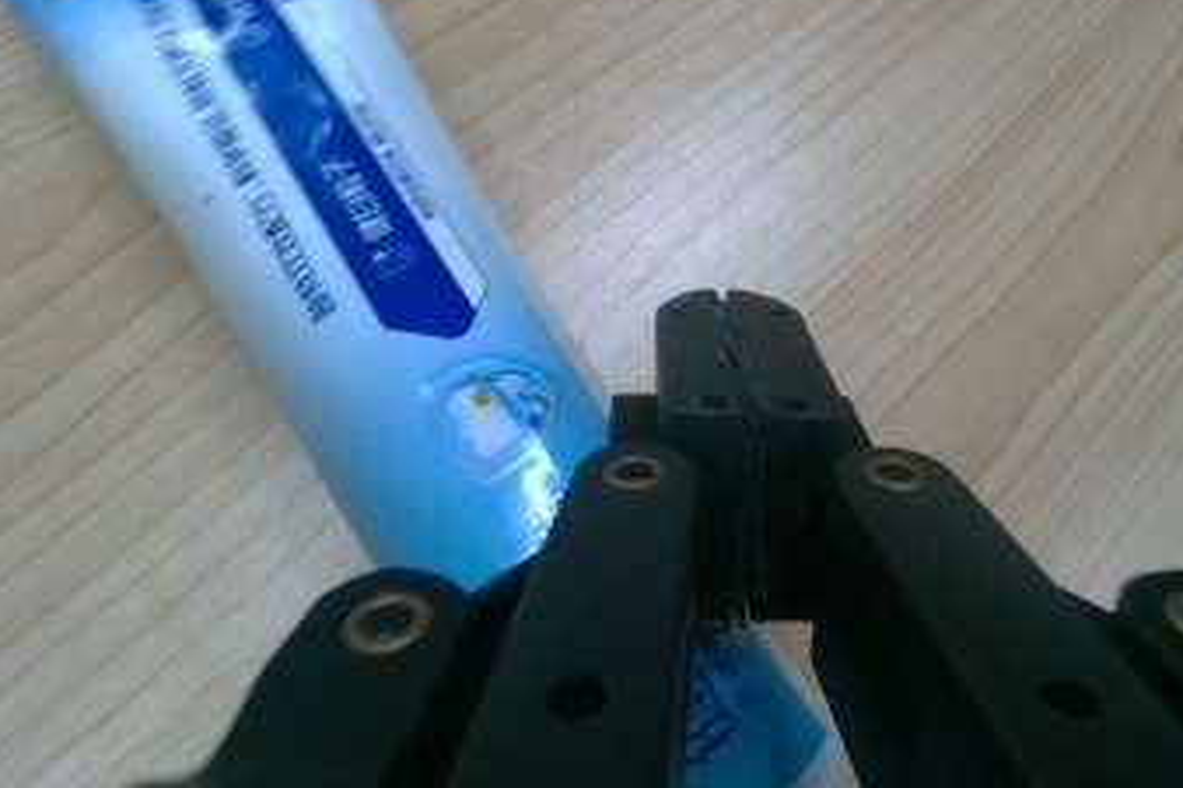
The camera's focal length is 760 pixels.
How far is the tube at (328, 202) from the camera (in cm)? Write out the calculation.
True span ≈ 4.0 cm
Endpoints: (208, 281), (445, 126)
Apparent span = √((445 − 208)² + (281 − 126)²) = 283 px
Depth = focal length × true span ÷ apparent span = 760 × 4.0 ÷ 283 = 10.7 cm
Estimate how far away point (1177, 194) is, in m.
0.159
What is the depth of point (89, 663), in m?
0.105
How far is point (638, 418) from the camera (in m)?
0.089
